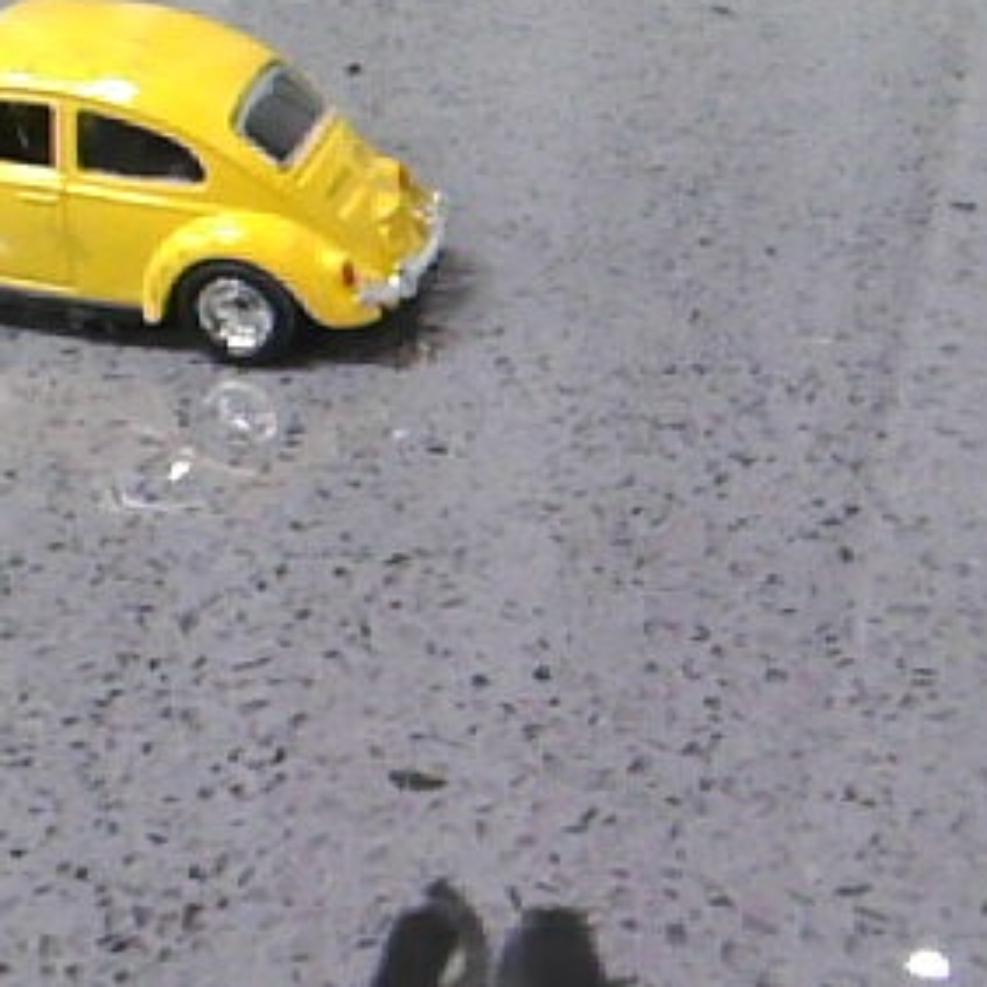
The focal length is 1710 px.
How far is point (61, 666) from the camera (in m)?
0.203
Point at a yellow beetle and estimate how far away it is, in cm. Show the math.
Position in the image: (106, 152)
Edge pixels: (66, 295), (111, 1)
Apparent span = √((111 − 66)² + (295 − 1)²) = 297 px
Physical span ≈ 4.6 cm
Distance from the camera = focal length × physical span ÷ apparent span = 1710 × 4.6 ÷ 297 = 26.5 cm
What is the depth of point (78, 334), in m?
0.265
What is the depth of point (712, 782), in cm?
19.2
